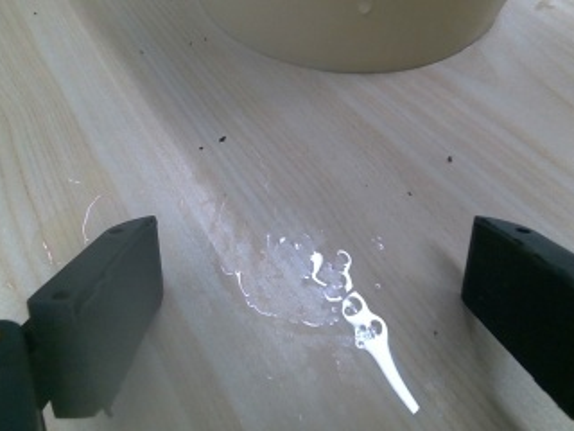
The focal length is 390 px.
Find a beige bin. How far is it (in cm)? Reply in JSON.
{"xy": [329, 35], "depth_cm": 12.9}
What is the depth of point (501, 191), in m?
0.12
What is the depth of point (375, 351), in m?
0.10
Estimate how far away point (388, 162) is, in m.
0.12
